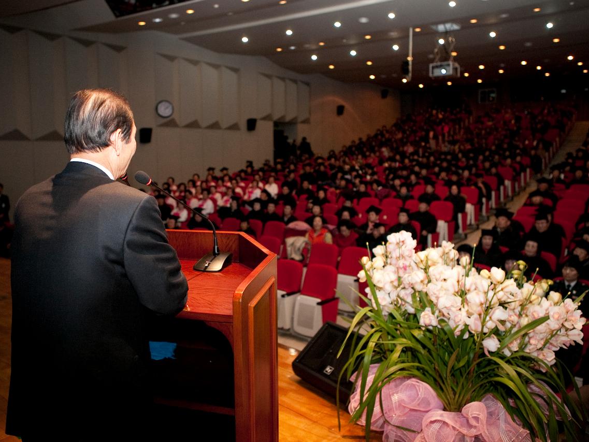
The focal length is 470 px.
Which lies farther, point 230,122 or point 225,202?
point 230,122

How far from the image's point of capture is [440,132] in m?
20.8

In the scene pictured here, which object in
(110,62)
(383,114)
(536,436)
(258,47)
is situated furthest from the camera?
(383,114)

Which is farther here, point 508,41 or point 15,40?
point 508,41

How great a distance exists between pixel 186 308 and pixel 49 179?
20.0 inches

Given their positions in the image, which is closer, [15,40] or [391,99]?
[15,40]

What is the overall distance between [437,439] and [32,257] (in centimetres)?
119

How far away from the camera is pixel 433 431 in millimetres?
1347

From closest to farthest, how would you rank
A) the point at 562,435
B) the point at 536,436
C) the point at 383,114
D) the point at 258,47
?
the point at 536,436
the point at 562,435
the point at 258,47
the point at 383,114

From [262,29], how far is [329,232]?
6.99 meters

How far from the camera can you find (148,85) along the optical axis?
1273 centimetres

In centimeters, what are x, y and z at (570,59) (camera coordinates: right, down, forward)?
(905, -529, 1545)

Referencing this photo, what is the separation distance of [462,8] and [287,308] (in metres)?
7.87

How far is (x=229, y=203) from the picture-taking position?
414 inches

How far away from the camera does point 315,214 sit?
25.2ft

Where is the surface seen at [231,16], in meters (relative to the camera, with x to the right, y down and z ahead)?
(-1.42, -4.63, 10.68)

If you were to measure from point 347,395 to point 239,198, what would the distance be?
819 centimetres

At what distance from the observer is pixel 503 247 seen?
19.9 ft

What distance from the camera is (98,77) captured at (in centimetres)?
1142

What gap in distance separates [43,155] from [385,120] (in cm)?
1804

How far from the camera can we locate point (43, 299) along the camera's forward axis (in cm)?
113

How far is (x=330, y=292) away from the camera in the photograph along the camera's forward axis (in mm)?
4836

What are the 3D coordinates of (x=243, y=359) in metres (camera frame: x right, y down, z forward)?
(-0.14, 0.39, 1.32)
